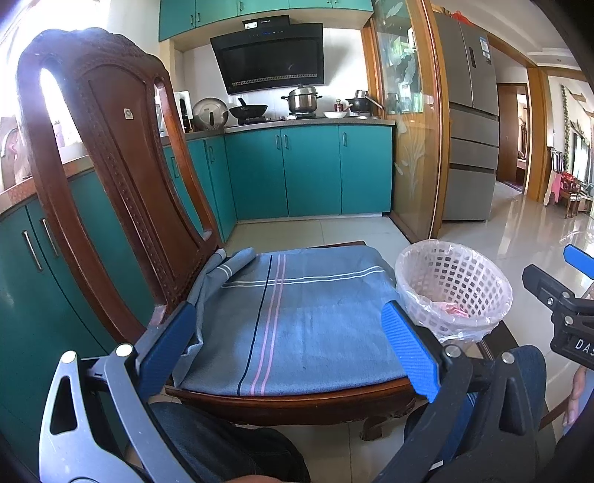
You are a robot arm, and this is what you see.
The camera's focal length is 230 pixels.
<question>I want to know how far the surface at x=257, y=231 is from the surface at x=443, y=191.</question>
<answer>1310mm</answer>
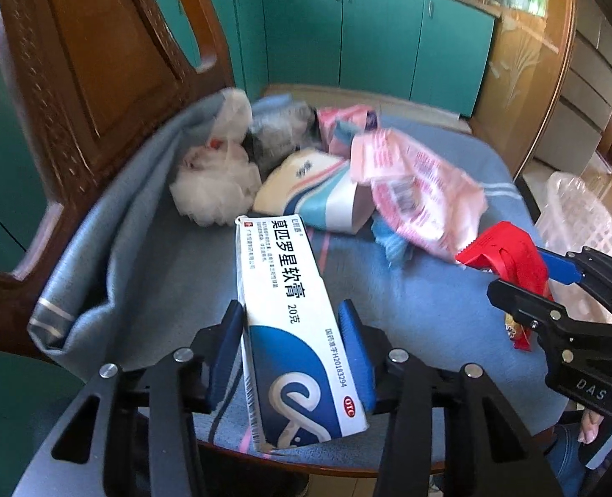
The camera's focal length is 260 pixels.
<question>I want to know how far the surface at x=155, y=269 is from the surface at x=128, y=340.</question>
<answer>58mm</answer>
